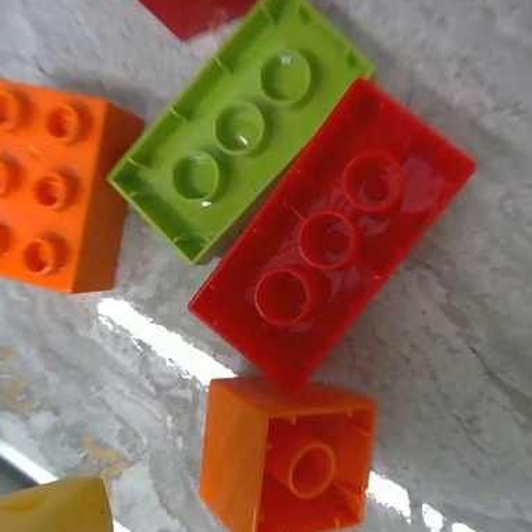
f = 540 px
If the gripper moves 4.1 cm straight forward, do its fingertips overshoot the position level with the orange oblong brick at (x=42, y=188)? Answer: no
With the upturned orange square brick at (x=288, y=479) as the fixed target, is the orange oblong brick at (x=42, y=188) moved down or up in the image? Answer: down
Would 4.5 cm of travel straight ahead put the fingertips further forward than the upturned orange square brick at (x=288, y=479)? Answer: yes
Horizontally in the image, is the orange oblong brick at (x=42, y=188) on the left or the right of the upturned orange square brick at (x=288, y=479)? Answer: left
